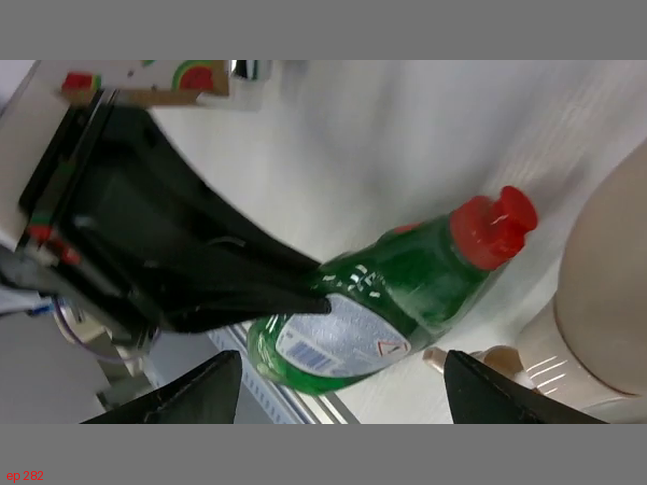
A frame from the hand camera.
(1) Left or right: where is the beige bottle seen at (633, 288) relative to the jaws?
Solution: right
